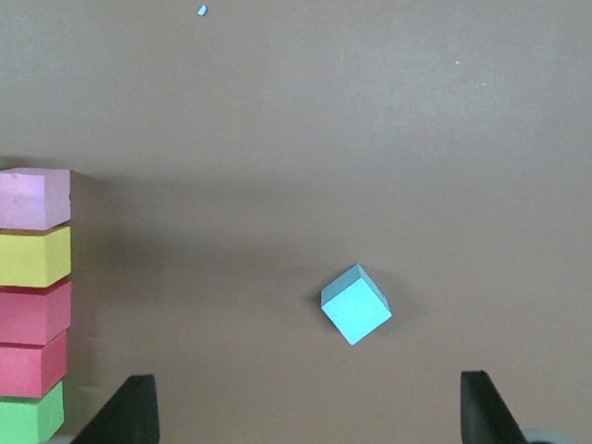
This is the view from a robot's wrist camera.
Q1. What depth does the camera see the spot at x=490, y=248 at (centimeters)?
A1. 62.8 centimeters.

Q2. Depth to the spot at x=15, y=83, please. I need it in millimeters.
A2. 631 millimeters.

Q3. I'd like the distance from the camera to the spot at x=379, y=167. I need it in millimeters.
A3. 619 millimeters.

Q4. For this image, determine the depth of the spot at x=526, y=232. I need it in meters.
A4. 0.621 meters.

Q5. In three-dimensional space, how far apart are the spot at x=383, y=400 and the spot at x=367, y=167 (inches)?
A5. 12.0 inches.

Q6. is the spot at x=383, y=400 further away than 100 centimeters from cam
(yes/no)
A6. No.

